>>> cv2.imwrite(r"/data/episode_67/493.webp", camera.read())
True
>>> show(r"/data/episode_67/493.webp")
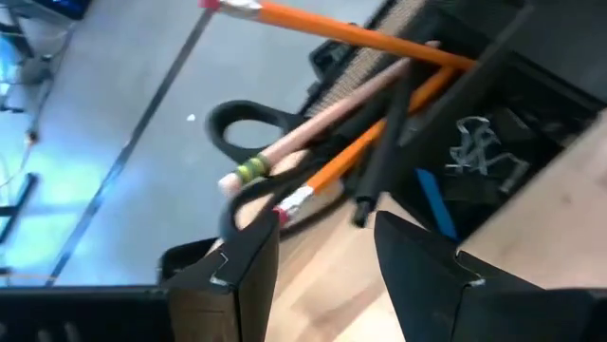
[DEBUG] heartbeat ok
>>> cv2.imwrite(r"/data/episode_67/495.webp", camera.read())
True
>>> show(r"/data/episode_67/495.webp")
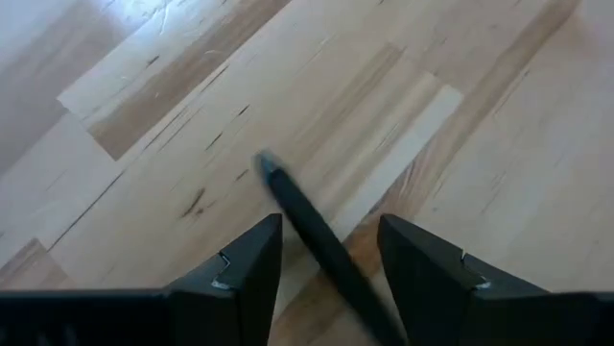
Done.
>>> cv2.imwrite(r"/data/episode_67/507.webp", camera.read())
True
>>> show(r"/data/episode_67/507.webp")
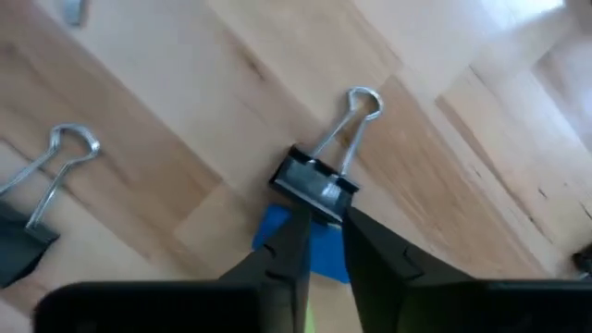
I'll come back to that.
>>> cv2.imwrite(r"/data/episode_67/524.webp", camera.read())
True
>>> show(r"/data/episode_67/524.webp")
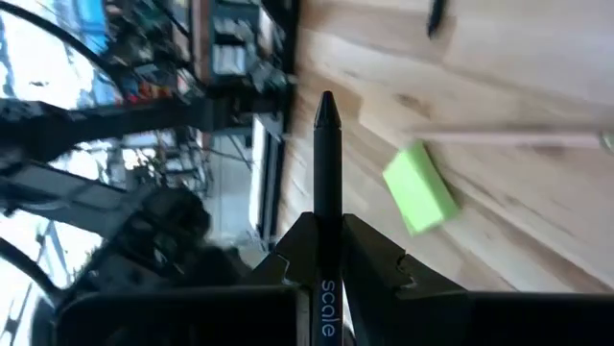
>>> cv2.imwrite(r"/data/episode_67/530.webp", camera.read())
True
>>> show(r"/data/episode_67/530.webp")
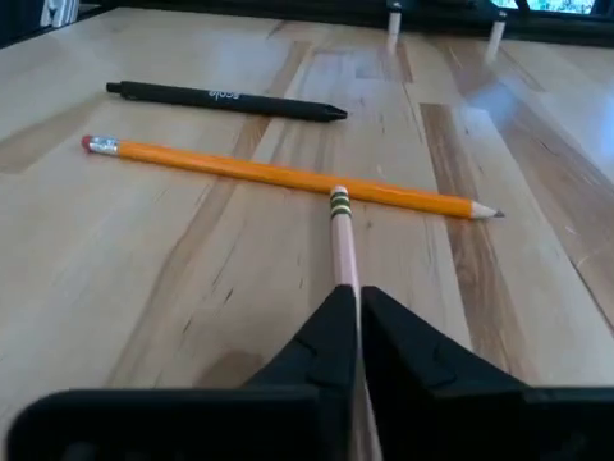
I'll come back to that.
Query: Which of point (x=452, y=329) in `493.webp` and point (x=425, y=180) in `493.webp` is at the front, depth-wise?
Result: Point (x=452, y=329) in `493.webp`
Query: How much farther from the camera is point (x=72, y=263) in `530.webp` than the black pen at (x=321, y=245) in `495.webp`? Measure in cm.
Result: 5.5 centimeters
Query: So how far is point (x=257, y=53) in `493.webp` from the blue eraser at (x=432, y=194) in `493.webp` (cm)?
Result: 130.9 centimeters
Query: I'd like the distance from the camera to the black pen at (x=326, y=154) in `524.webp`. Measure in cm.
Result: 9.8 centimeters
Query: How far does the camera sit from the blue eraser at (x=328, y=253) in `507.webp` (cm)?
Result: 12.2 centimeters
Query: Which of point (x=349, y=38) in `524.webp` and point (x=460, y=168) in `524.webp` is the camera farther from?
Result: Point (x=349, y=38) in `524.webp`
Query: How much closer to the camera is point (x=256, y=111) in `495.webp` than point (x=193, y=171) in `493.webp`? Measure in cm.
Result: 136.1 centimeters
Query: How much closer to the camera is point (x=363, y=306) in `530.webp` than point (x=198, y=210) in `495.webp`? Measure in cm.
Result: 2.8 centimeters
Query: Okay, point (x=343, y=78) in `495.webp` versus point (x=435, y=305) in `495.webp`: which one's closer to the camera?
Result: Point (x=435, y=305) in `495.webp`
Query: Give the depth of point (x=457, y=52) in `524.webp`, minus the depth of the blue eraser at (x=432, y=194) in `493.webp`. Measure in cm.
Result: 4.7 centimeters
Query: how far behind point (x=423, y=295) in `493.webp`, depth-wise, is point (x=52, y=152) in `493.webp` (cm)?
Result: 208.5 centimeters
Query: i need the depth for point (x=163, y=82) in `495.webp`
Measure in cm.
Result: 13.6 centimeters
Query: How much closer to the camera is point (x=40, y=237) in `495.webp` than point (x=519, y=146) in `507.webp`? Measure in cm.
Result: 2.2 centimeters
